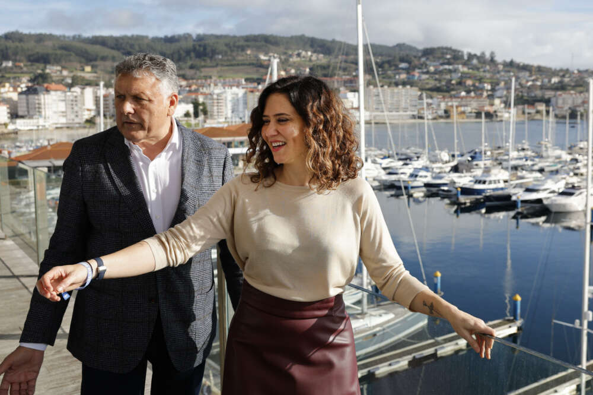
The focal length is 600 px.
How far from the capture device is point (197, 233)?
1242 millimetres

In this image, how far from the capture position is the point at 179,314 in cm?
143

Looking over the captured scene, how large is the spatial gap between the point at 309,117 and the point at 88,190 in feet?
1.78

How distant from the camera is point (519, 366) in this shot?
1.35m

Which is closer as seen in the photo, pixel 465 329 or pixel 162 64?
pixel 465 329

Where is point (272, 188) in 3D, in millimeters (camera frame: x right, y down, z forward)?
(-50, -18, 1251)

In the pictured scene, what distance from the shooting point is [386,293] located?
4.10 ft

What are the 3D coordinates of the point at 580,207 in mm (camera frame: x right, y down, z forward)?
(13733, 488, 29250)

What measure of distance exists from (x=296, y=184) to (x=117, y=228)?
1.43ft

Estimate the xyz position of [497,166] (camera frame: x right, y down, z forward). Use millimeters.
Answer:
(14136, -2207, 42438)

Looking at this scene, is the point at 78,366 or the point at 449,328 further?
the point at 78,366

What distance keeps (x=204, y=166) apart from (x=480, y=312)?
15839 millimetres

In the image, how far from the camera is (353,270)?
48.8 inches

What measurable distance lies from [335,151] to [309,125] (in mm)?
78

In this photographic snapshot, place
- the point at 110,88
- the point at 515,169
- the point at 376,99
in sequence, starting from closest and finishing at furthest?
the point at 515,169 < the point at 376,99 < the point at 110,88

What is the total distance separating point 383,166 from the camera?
40.5m

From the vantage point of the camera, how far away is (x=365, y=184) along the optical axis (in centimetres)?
123

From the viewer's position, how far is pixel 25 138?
64812 mm

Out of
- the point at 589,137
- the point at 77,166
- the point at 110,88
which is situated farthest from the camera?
the point at 110,88

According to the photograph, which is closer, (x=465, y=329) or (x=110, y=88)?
(x=465, y=329)

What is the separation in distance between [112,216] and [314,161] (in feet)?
1.62

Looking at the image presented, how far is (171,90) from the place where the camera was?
4.68 ft

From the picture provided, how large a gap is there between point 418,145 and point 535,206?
1170 inches
